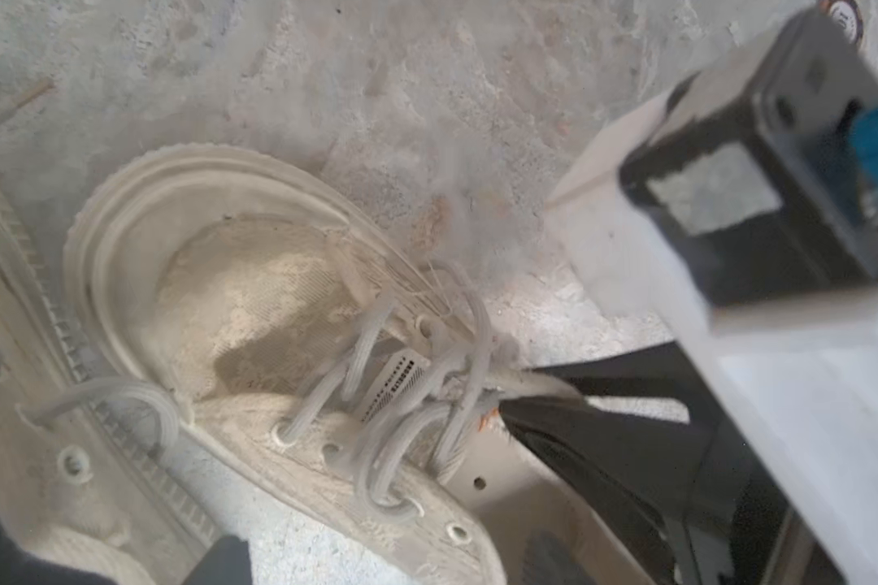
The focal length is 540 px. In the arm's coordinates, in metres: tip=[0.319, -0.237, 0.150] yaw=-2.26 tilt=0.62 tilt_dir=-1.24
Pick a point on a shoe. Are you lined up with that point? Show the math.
Shoe: at (243, 294)
Spot straight below the gripper: (301, 429)
Gap right in the picture ≈ -0.015 m
Gap up in the picture ≈ 0.039 m
Picture right, in the arm's axes = (cos(yaw), sin(yaw)) = (cos(-2.26), sin(-2.26)) = (-0.636, -0.772)
Picture up, in the arm's axes = (-sin(yaw), cos(yaw)) = (0.772, -0.636)
Move = gap right × picture right + gap up × picture up = -0.015 × (-0.636, -0.772) + 0.039 × (0.772, -0.636) = (0.040, -0.013) m
New position = tip + move = (0.319, -0.237) + (0.040, -0.013) = (0.359, -0.250) m
Length of the move = √(0.040² + (-0.013)²) = 0.042 m
Lined up (within 0.02 m)? 0.042 ≥ 0.02, so no
